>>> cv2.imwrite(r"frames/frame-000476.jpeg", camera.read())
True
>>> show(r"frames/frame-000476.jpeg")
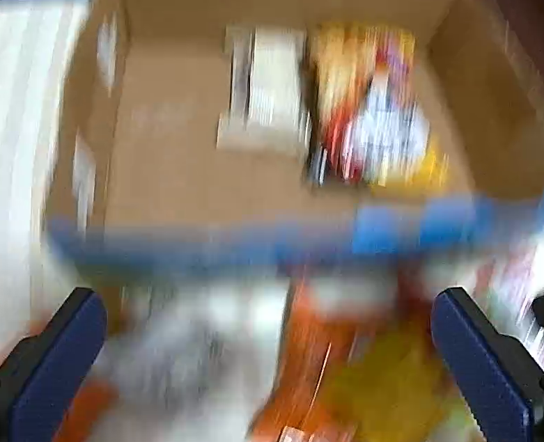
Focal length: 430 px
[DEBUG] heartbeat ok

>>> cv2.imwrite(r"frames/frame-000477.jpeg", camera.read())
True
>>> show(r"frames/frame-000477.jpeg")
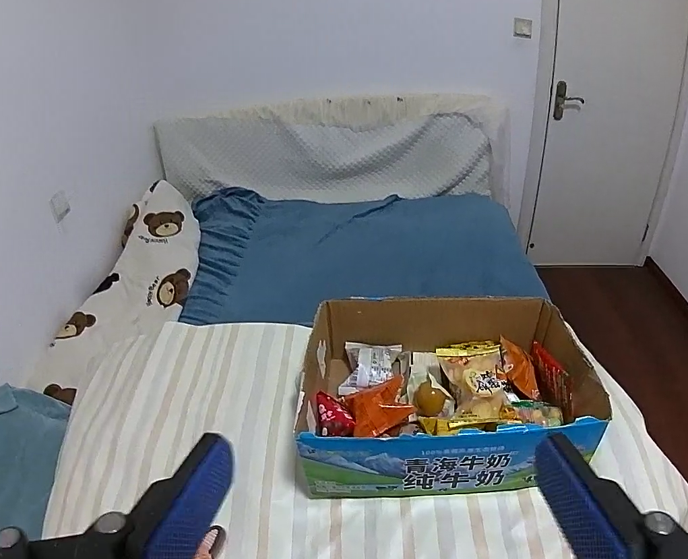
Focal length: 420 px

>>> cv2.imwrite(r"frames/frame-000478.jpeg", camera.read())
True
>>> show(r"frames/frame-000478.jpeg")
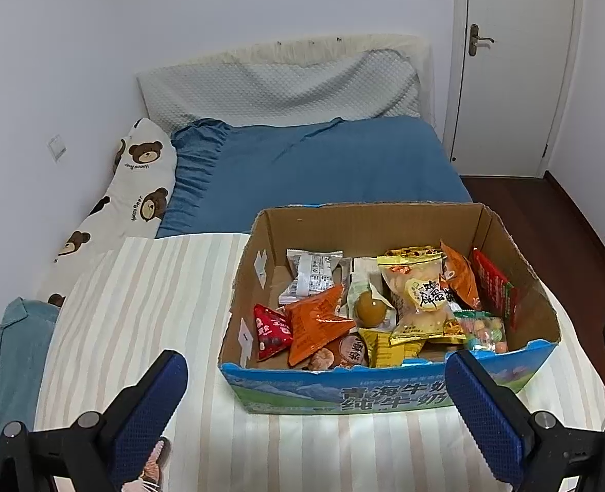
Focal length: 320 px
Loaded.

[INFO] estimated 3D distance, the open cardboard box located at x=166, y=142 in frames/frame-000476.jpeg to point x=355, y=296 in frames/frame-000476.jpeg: 19 cm
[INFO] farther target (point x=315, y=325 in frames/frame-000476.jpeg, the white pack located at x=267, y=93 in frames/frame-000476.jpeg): the white pack located at x=267, y=93 in frames/frame-000476.jpeg
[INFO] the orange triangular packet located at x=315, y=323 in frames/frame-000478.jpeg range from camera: 34 cm
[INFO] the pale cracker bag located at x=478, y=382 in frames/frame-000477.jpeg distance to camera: 46 cm
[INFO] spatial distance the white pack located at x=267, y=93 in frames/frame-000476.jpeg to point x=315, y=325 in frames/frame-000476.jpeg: 19 cm
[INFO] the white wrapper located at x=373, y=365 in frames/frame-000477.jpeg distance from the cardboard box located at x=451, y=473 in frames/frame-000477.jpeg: 20 cm
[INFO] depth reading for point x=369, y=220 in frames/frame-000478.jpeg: 43 cm
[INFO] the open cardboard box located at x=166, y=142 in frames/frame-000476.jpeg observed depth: 34 cm
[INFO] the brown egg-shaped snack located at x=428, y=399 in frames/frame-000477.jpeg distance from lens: 48 cm
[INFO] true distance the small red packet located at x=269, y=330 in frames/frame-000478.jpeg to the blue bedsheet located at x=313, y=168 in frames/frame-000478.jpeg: 95 cm
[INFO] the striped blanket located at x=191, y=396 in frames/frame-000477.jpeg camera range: 55 cm
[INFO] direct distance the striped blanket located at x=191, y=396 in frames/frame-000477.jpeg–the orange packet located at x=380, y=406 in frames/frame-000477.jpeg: 28 cm
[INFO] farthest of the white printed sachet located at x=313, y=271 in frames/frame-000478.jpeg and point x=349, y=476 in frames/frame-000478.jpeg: the white printed sachet located at x=313, y=271 in frames/frame-000478.jpeg
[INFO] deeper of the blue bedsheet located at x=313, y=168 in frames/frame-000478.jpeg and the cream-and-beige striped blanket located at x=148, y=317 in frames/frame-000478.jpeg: the blue bedsheet
